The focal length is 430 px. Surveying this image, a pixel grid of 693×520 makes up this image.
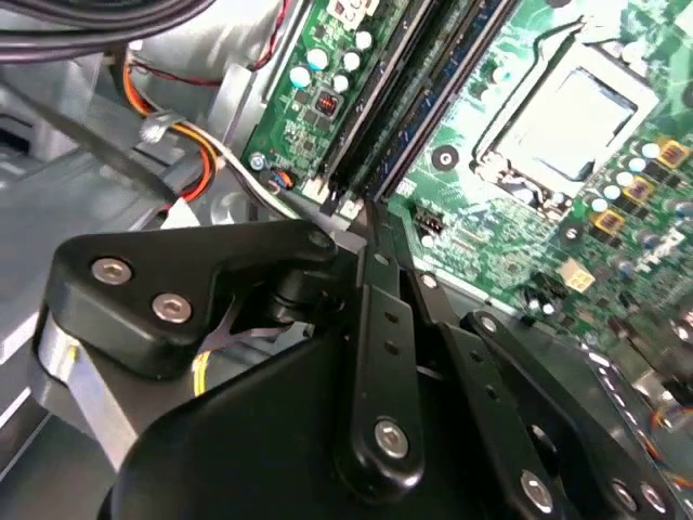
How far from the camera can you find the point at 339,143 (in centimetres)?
17.4

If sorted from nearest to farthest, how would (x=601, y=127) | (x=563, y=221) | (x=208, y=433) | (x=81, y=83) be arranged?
(x=208, y=433) → (x=81, y=83) → (x=601, y=127) → (x=563, y=221)

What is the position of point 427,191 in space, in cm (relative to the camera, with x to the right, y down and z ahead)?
(3.9, -3.1, 20.2)

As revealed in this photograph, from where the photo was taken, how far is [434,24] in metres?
0.162

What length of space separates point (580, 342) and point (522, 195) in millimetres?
108

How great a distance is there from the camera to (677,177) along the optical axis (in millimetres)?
194

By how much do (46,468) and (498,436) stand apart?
172 millimetres

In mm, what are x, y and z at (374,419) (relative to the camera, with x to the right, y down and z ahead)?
(4, 25, 66)

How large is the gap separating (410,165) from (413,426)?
0.141m

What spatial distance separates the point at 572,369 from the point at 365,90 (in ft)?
0.605

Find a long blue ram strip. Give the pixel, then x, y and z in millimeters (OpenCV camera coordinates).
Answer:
[425,94], at (33, -66, 175)

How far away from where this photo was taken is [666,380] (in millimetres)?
211

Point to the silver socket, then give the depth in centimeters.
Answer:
[562,119], 17.8 centimeters

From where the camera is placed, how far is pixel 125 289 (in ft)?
0.237

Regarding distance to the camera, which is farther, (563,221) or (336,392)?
(563,221)

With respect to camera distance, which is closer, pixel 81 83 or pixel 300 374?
pixel 300 374

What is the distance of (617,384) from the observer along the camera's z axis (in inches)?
9.18

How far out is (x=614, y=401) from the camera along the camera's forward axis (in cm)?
22.4

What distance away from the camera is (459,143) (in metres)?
0.190
